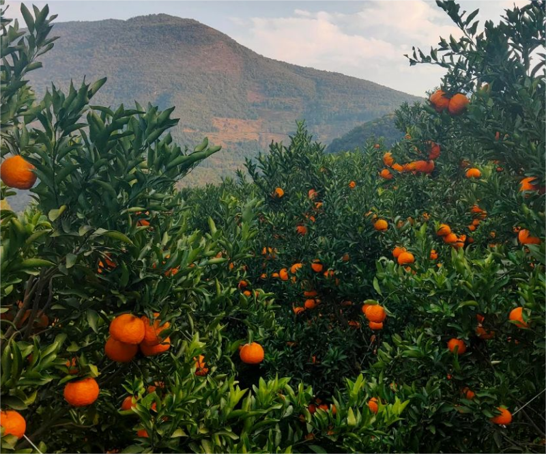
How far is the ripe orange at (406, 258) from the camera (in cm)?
400.4
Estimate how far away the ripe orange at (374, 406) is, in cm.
296.7
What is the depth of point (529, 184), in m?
3.19
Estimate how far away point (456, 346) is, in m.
2.68
